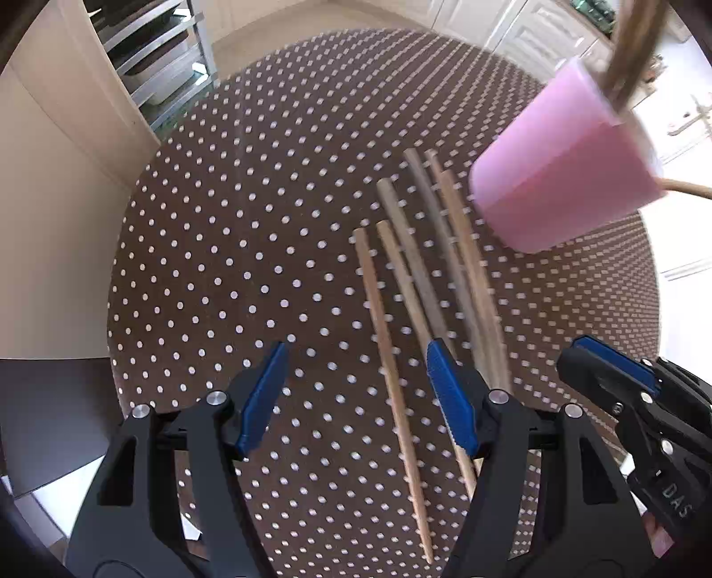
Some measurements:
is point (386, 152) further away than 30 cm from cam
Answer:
no
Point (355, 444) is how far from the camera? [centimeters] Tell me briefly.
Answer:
11.7 cm, roughly.
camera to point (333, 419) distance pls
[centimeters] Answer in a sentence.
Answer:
It's roughly 11.8 cm from the lens.
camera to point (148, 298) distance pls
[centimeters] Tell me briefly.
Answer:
About 11.3 cm from the camera.
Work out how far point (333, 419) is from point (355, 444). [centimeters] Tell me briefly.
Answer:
About 1.8 cm.
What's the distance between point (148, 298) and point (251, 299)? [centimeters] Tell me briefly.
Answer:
Just about 6.1 cm.
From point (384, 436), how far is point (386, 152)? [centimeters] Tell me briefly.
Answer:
~15.9 cm
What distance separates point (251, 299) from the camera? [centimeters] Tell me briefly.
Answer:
Roughly 12.4 cm.
